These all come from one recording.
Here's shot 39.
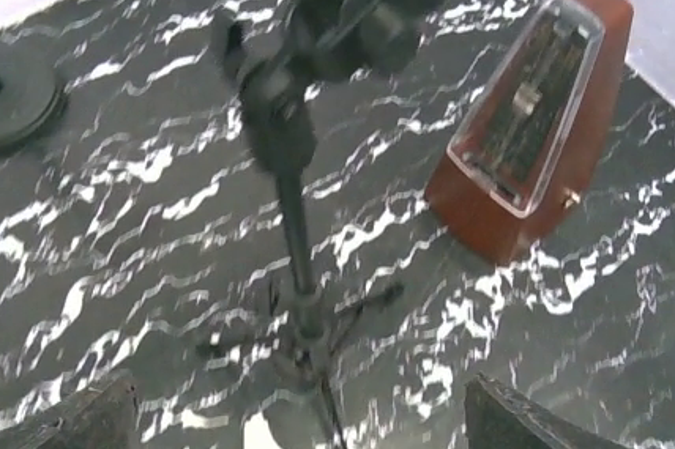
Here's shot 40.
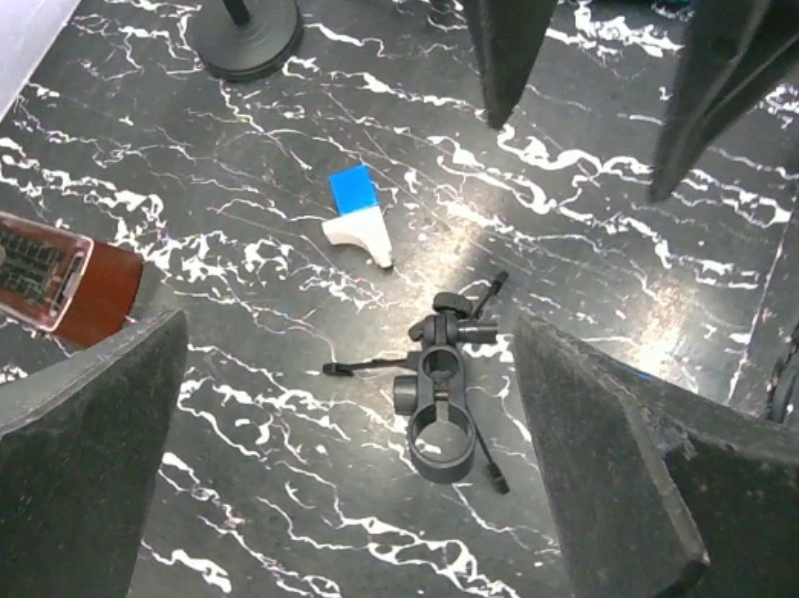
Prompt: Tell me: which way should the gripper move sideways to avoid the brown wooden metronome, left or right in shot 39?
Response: left

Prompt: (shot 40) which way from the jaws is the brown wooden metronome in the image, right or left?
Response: left

